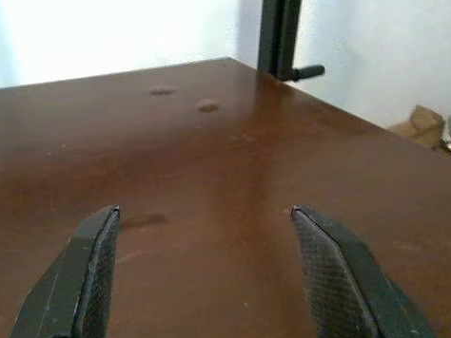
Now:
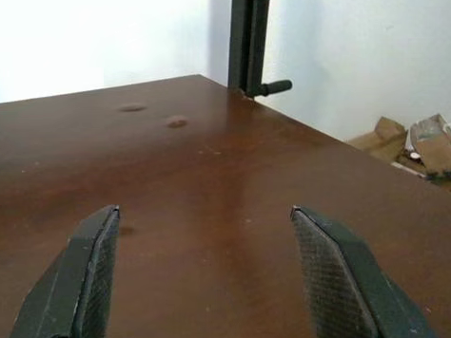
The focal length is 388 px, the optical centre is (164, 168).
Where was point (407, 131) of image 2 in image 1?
[445, 121]
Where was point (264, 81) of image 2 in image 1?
[295, 65]
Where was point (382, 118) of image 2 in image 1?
[417, 106]
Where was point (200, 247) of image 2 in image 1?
[232, 237]
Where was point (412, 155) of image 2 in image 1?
[450, 146]
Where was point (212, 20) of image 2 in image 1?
[243, 1]
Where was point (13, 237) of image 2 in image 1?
[40, 221]
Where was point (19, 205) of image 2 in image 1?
[46, 188]
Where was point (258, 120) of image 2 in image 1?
[291, 106]
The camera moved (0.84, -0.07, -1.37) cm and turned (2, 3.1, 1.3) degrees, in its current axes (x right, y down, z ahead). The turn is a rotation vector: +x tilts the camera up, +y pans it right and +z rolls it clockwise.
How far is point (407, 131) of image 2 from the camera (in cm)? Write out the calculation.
In image 1: (445, 121)
Lens distortion: small
Corrected for the turn = (445, 121) rotated by (-2, -3.1, -1.3) degrees = (412, 130)
Shift in x = 412 − 407 = 5 px, too small to triangulate
Depth by eye ≈ 127.8 cm
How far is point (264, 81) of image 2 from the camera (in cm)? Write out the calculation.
In image 1: (295, 65)
Lens distortion: small
Corrected for the turn = (295, 65) rotated by (-2, -3.1, -1.3) degrees = (269, 78)
Shift in x = 269 − 264 = 5 px, too small to triangulate
Depth by eye ≈ 105.2 cm
